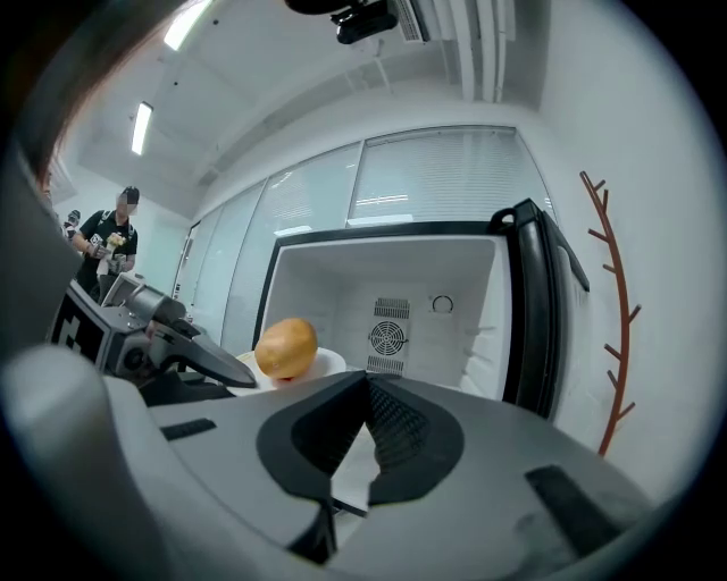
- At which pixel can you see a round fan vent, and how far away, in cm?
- (x=389, y=337), 40 centimetres
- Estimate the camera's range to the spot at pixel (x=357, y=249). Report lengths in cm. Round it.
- 26 centimetres
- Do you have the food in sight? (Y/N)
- Y
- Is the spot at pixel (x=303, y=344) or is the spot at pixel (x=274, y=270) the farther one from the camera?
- the spot at pixel (x=274, y=270)
